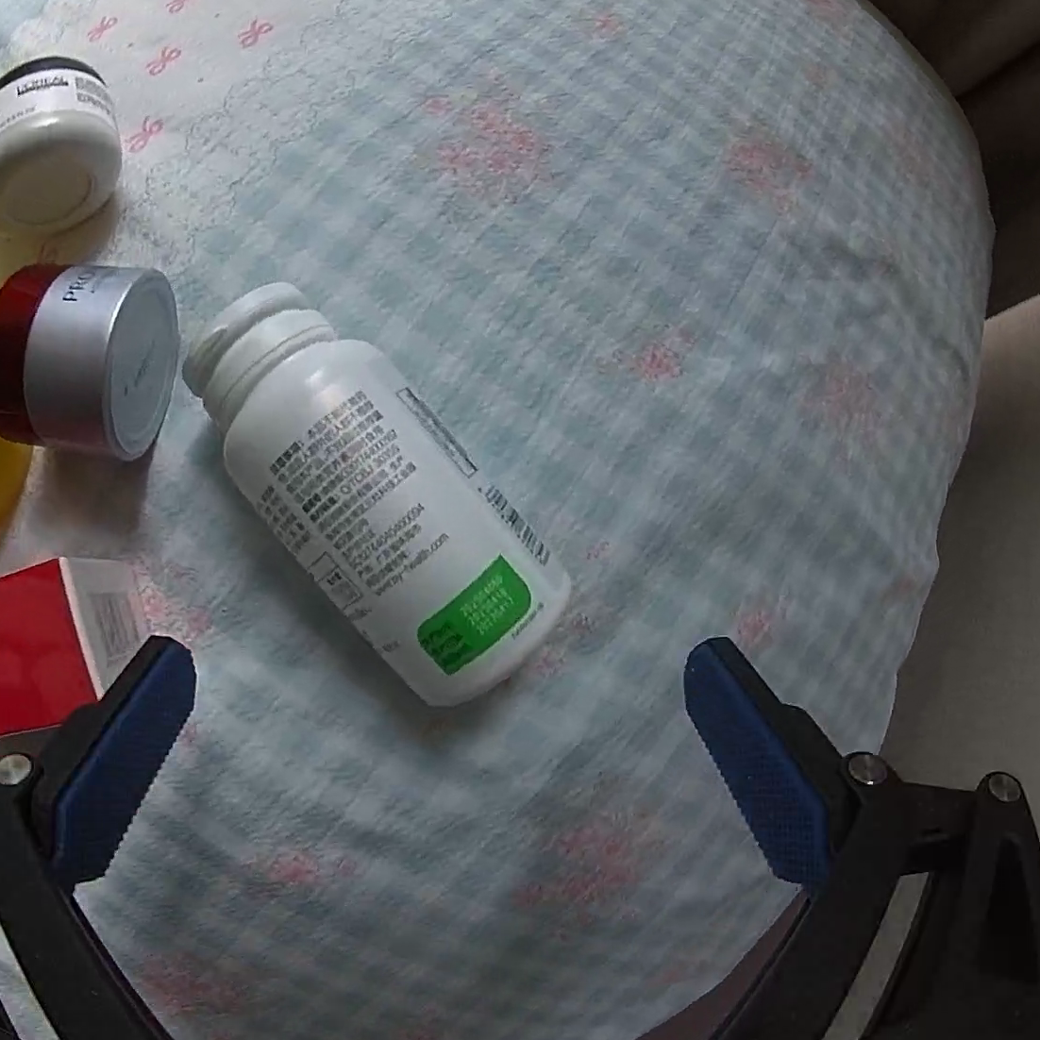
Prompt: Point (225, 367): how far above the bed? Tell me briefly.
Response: Relative to the bed, the height of point (225, 367) is 3.4 cm.

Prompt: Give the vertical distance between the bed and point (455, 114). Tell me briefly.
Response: Relative to the bed, the height of point (455, 114) is 0.0 cm.

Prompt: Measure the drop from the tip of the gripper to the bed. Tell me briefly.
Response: The fingertips are 3.0 cm off the bed.

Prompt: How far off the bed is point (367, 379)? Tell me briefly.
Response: Relative to the bed, the height of point (367, 379) is 3.8 cm.

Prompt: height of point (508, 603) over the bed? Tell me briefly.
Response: Point (508, 603) is 4.1 cm above the bed.

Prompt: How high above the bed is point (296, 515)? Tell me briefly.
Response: Relative to the bed, the height of point (296, 515) is 3.6 cm.

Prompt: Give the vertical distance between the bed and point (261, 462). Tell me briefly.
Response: Measured up from the bed, point (261, 462) is at 3.6 cm.

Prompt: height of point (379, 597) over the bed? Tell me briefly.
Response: Relative to the bed, the height of point (379, 597) is 3.8 cm.

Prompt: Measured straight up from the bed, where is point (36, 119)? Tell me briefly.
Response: Measured up from the bed, point (36, 119) is at 4.4 cm.

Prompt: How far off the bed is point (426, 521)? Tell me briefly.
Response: Measured up from the bed, point (426, 521) is at 4.2 cm.

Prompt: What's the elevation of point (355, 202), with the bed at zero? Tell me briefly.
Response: Point (355, 202) is 0.0 cm above the bed.

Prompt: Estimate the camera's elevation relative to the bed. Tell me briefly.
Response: The lens's height over the bed is 16.1 cm.

